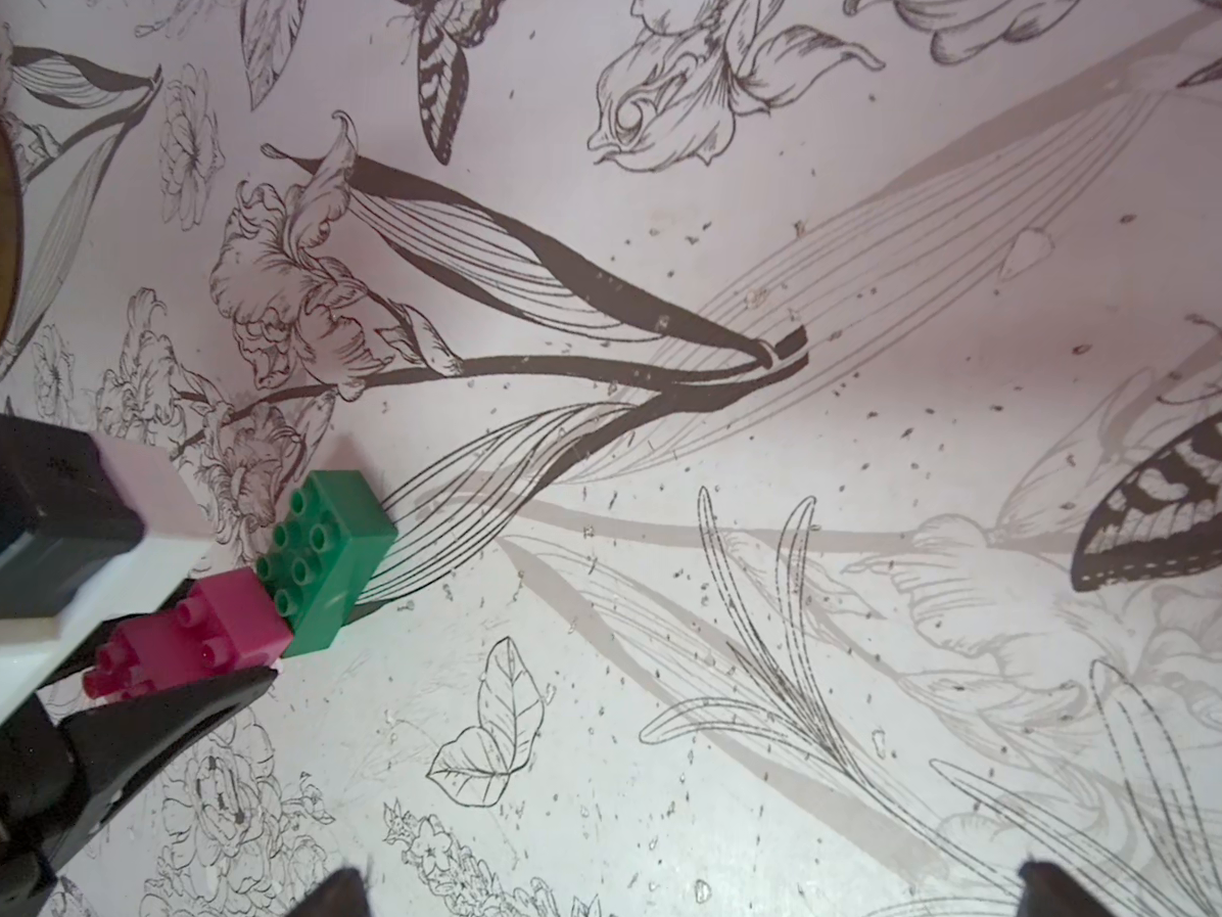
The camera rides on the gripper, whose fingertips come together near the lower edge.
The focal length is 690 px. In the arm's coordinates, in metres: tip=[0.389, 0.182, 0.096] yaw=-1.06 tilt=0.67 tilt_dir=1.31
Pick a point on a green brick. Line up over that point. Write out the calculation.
Green brick: at (336, 531)
Spot straight below the gripper: (869, 731)
Gap right in the image ≈ -0.182 m
Gap up in the image ≈ 0.042 m
Image right, in the arm's axes = (cos(yaw), sin(yaw)) = (cos(-1.06), sin(-1.06)) = (0.489, -0.872)
Image up, in the arm's axes = (-sin(yaw), cos(yaw)) = (0.872, 0.489)
Move = gap right × image right + gap up × image up = -0.182 × (0.489, -0.872) + 0.042 × (0.872, 0.489) = (-0.052, 0.179) m
New position = tip + move = (0.389, 0.182) + (-0.052, 0.179) = (0.337, 0.361) m
Length of the move = √((-0.052)² + 0.179²) = 0.186 m
Lined up to begin with (within 0.02 m)? 0.186 ≥ 0.02, so no
